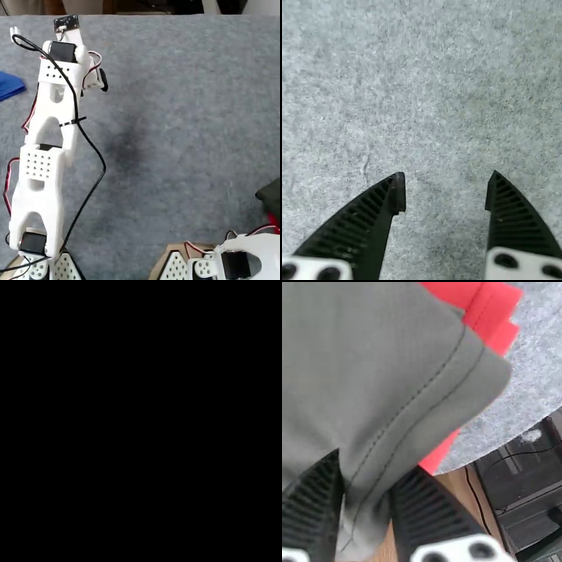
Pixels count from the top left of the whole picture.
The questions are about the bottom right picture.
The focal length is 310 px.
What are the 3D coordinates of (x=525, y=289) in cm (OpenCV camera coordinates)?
(5.0, -6.5, 15.4)

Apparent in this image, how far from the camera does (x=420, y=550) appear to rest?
77mm

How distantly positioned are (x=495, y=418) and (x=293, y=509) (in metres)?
0.136

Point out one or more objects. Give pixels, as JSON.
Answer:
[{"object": "red shirt", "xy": [487, 301]}, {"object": "olive shirt", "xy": [313, 356]}]

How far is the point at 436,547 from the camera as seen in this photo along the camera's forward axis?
0.259 feet

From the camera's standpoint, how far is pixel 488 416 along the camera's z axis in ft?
0.627

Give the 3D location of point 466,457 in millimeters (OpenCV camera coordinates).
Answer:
(29, 24, 210)

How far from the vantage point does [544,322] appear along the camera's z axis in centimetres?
16.3

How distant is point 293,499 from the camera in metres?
0.091

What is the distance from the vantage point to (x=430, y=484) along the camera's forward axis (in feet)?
0.346

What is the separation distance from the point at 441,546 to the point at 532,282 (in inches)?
5.22

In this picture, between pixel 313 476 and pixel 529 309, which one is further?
pixel 529 309

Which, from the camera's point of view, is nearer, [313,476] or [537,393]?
[313,476]

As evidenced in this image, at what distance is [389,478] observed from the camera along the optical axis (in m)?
0.109

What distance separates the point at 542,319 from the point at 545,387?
0.041 metres

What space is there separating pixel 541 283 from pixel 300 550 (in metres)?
0.154

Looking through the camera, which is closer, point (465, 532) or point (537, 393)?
point (465, 532)

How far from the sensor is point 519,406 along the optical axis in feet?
0.621
